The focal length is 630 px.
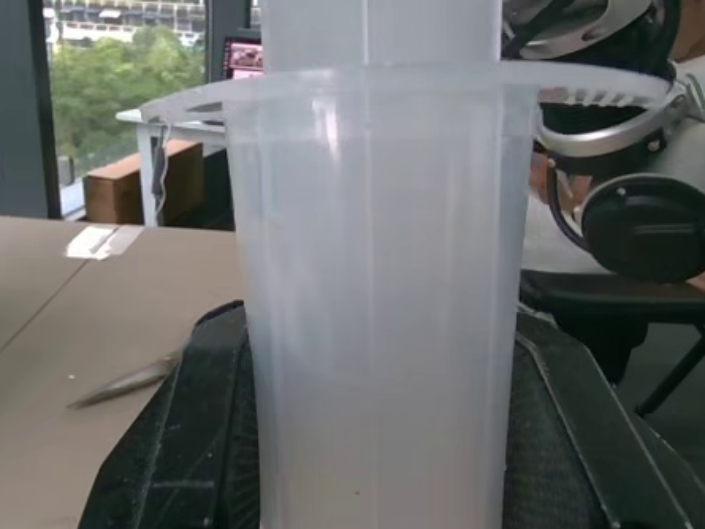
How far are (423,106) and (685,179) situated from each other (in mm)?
279

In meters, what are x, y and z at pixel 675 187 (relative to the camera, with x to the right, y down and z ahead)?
(0.150, -0.036, 0.300)

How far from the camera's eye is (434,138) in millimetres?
66

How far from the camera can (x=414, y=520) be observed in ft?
0.250

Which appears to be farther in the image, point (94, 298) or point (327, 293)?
point (94, 298)

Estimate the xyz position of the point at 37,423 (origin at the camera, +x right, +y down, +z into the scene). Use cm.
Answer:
(-18.3, 9.2, 34.4)

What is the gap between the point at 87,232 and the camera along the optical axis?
63.4 cm

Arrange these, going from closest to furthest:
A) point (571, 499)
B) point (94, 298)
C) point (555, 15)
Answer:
point (571, 499) < point (555, 15) < point (94, 298)

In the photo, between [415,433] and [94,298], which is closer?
[415,433]

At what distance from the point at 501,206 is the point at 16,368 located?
1.334 feet

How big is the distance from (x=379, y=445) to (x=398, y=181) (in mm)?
31

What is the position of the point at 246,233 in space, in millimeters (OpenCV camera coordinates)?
(-13, -4, 74)

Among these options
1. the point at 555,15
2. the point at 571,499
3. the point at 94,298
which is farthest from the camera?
the point at 94,298

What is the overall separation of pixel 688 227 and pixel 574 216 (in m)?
0.057

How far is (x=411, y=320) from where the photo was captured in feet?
0.227

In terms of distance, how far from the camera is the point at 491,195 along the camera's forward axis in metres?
0.069

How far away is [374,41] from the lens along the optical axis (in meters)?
0.069

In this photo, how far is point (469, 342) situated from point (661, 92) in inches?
1.44

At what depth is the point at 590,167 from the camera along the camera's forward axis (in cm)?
30.9

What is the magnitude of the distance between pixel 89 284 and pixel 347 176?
508 millimetres

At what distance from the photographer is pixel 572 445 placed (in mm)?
63

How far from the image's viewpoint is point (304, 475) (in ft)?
0.252

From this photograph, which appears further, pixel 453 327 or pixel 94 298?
pixel 94 298
